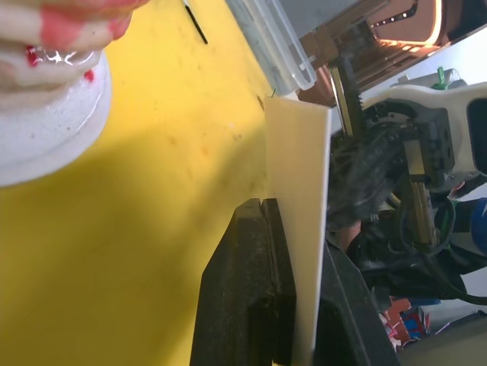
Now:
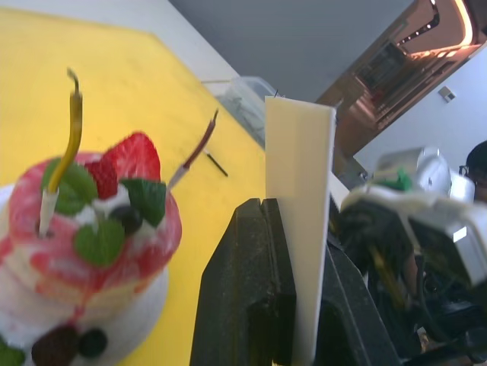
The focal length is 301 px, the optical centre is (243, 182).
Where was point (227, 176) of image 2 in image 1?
[206, 44]
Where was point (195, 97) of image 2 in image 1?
out of view
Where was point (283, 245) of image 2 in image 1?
on the gripper
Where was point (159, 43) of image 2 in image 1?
out of view
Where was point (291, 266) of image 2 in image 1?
on the gripper
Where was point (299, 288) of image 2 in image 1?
on the gripper
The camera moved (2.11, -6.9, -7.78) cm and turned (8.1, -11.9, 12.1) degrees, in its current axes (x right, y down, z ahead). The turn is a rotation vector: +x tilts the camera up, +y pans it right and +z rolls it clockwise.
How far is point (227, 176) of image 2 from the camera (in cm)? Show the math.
Match in image 1: (206, 44)
Lens distortion: small
Corrected for the turn = (206, 44) rotated by (-8.1, 11.9, -12.1) degrees = (247, 97)
Shift in y = 97 - 176 = -79 px
Pixels from centre = 97 - 182 = -85 px
Depth = (focal length * move down - pixels from centre * move ahead) / shift = (301 * (-6.9) - (-85) * (-7.78)) / (-79) = (-2076.9 - 661.3) / (-79) = -2738.2 / (-79) = 34.7 cm
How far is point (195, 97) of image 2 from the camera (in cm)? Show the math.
Match in image 1: out of view, so can't triangulate
Estimated depth: about 42.9 cm
